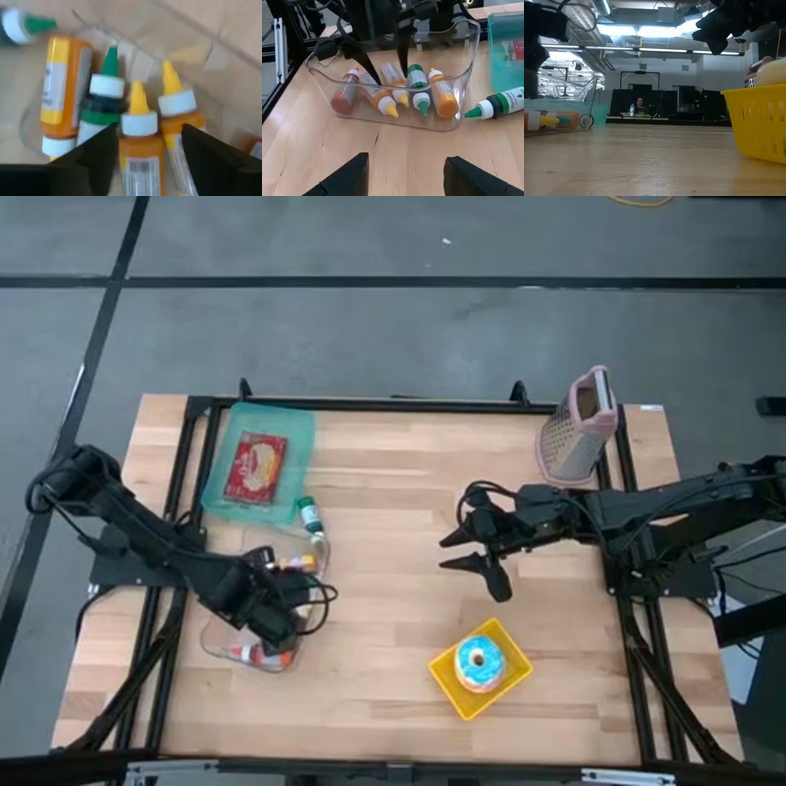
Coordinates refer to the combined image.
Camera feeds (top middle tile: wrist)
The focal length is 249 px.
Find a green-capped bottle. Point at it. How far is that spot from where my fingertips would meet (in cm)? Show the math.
Where the fingertips would meet: at (409, 163), depth ≈ 10.9 cm
Green-capped bottle: at (507, 101), depth ≈ 36.2 cm
Forward = object depth - fingertip depth = 36.2 - 10.9 = 25.3 cm
Right of the fingertips ≈ 16.8 cm
Down from the fingertips ≈ -4.9 cm
Total distance = √(forward² + right² + down²) = √(25.3² + 16.8² + (-4.9)²) = 30.8 cm
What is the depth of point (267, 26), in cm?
322.6
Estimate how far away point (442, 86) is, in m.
0.34
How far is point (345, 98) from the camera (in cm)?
39.7
